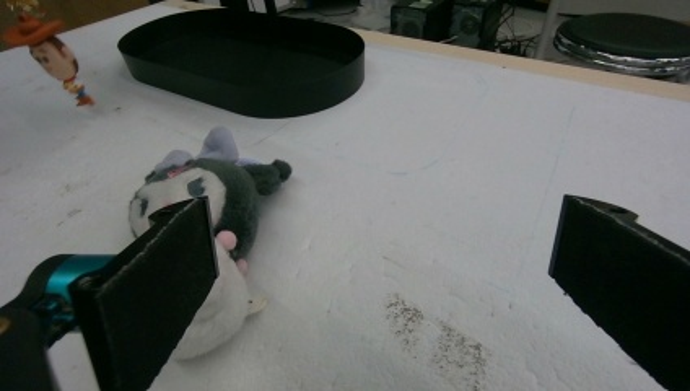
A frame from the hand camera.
Depth of the spot at (589, 289) from the viewer?
(A) 4 cm (B) 7 cm
B
What's the distance between the spot at (515, 92) and the spot at (550, 318)?
(A) 6 cm (B) 44 cm (C) 22 cm (D) 11 cm
C
distance camera the spot at (635, 181)
(A) 22 cm (B) 11 cm
A
How far is the spot at (283, 124) to the spot at (425, 64)?
(A) 8 cm (B) 17 cm (C) 80 cm (D) 37 cm
B
More than 70 cm between the camera and the spot at (515, 92)?
(A) Yes (B) No
B
What's the camera depth reading for the spot at (160, 33)?
(A) 20 cm (B) 45 cm
B
